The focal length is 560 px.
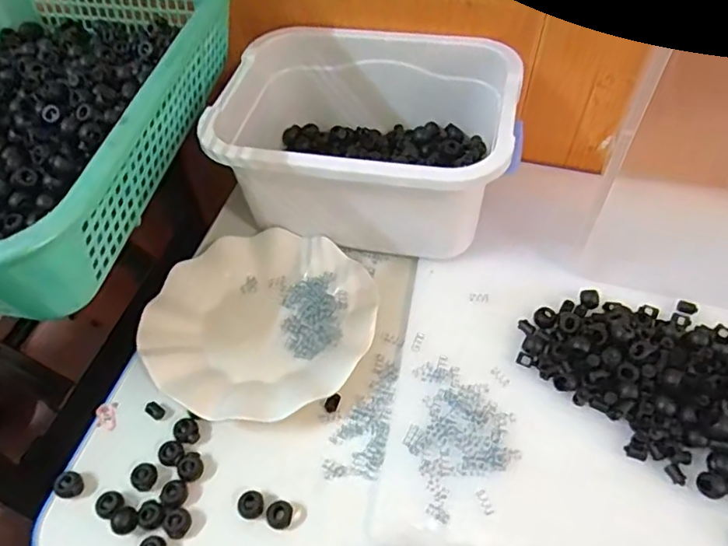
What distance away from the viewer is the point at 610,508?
0.381m

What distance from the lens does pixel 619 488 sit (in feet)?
1.267

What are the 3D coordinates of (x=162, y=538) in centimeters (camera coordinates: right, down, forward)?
(-13.3, 17.6, 37.1)

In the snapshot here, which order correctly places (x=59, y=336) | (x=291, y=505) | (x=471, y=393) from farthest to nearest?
1. (x=59, y=336)
2. (x=471, y=393)
3. (x=291, y=505)

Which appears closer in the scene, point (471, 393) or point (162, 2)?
point (471, 393)

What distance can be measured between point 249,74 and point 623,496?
461mm

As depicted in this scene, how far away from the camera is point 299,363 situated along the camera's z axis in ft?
1.461

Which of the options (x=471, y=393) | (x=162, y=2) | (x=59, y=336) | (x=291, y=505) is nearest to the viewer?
(x=291, y=505)

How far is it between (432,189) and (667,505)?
27.4 cm

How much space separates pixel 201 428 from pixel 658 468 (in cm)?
32.9

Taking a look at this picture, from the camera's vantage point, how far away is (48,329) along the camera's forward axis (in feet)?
4.038

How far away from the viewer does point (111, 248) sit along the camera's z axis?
375 millimetres

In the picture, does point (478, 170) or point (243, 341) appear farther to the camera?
point (243, 341)

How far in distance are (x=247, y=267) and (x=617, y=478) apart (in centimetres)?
33.9

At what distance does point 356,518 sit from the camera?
0.380 m

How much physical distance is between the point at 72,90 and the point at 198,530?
0.349 meters

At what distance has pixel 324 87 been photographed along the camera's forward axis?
1.885 feet

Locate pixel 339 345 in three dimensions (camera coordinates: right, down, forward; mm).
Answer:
(-19, 58, 445)

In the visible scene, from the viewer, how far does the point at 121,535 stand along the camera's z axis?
0.371 meters

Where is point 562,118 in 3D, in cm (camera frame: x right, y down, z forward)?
(19.7, -15.3, 55.4)

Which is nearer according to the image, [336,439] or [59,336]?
[336,439]

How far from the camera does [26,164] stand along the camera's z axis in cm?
41.7

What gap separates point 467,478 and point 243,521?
156 mm
